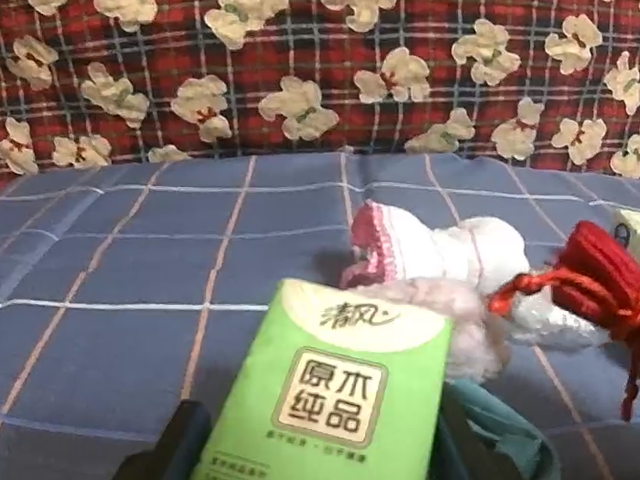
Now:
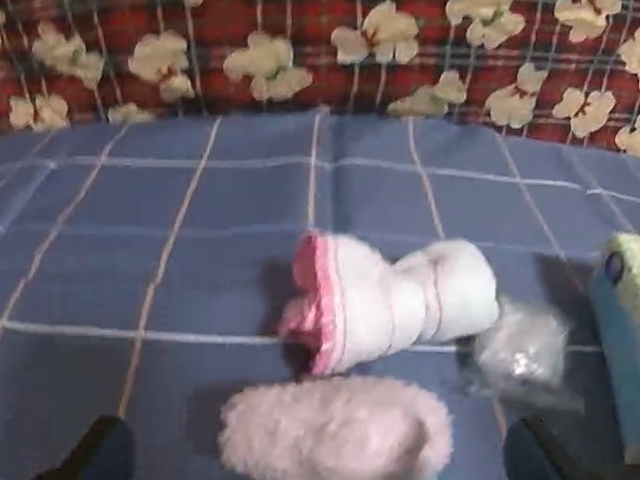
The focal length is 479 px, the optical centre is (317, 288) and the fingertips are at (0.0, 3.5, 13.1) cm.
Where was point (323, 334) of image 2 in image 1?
[386, 274]
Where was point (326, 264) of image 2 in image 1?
[382, 221]
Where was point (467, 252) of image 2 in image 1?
[498, 224]
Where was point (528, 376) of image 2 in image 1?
[562, 321]
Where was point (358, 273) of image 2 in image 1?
[410, 230]
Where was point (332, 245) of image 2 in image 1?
[385, 210]
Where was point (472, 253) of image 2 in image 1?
[503, 225]
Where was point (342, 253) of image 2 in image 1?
[394, 216]
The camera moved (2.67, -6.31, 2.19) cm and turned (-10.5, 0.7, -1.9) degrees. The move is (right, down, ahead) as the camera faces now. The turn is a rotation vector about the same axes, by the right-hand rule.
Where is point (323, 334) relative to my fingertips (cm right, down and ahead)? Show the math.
In image 1: (386, 274)
Lens distortion: small
Without the rotation = (386, 274) rotated by (10.5, -0.7, 1.9) degrees = (383, 187)
Parallax in y = 187 − 334 = -147 px
Pixels from centre = 187 − 288 = -101 px
Depth = (focal length × move down − pixels from centre × move ahead) / parallax = (479 × (-6.31) − (-101) × 2.19) / (-147) = (-3022.49 − (-221.19)) / (-147) = -2801.3 / (-147) = 19.1 cm
Right of the camera = (x − centre x) × depth / focal length = (323 − 317) × 19.1 / 479 = 0.2 cm
Down from the camera = (y − centre y) × depth / focal length = (334 − 288) × 19.1 / 479 = 1.8 cm
From the fingertips = (right, down, depth) − fingertips = (0.2, 1.8, 19.1) − (0.0, 3.5, 13.1) = (0.2, -1.7, 6.0) cm
Would the fingertips close on that exact spot? no
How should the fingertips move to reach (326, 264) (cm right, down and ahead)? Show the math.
In image 1: (382, 221)
Lens distortion: small
Without the rotation = (382, 221) rotated by (10.5, -0.7, 1.9) degrees = (383, 131)
Parallax in y = 131 − 264 = -133 px
Pixels from centre = 131 − 288 = -157 px
Depth = (focal length × move down − pixels from centre × move ahead) / parallax = (479 × (-6.31) − (-157) × 2.19) / (-133) = (-3022.49 − (-343.83)) / (-133) = -2678.66 / (-133) = 20.1 cm
Right of the camera = (x − centre x) × depth / focal length = (326 − 317) × 20.1 / 479 = 0.4 cm
Down from the camera = (y − centre y) × depth / focal length = (264 − 288) × 20.1 / 479 = -1.0 cm
From the fingertips = (right, down, depth) − fingertips = (0.4, -1.0, 20.1) − (0.0, 3.5, 13.1) = (0.4, -4.5, 7.0) cm
Would the fingertips close on that exact spot? no
